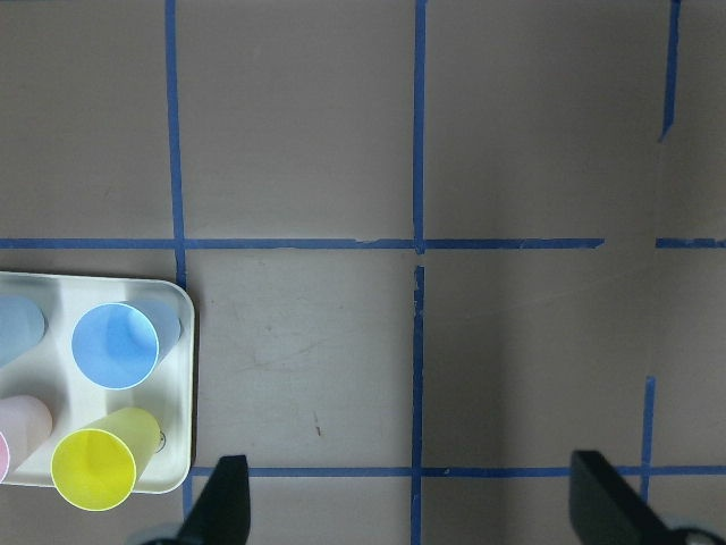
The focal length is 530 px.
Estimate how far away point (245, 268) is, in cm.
52.8
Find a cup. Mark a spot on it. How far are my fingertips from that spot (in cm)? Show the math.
Where the fingertips would meet: pixel (407, 463), depth ~ 16.0 cm
Cup: pixel (121, 340), depth ~ 50.7 cm
Forward = object depth - fingertip depth = 50.7 - 16.0 = 34.7 cm
Right of the fingertips ~ -24.8 cm
Down from the fingertips ~ 0.6 cm
Distance = sqrt(forward**2 + right**2 + down**2) = sqrt(34.7**2 + (-24.8)**2 + 0.6**2) = 42.7 cm
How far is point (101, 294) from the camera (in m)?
0.529
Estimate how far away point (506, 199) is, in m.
0.520
